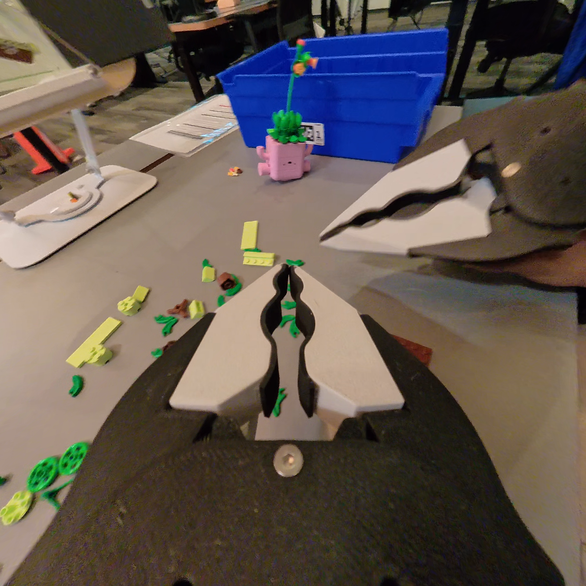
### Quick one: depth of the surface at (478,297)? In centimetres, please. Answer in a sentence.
Relative to the camera, the surface at (478,297) sits at a depth of 20.9cm.

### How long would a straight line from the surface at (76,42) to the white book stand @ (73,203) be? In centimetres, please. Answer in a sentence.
The segment joining the surface at (76,42) and the white book stand @ (73,203) has a length of 19.3cm.

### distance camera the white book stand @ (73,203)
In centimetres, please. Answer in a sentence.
Measured from the camera, the white book stand @ (73,203) is 36.7cm away.

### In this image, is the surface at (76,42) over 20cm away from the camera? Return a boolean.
true

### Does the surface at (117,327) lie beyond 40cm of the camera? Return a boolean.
false

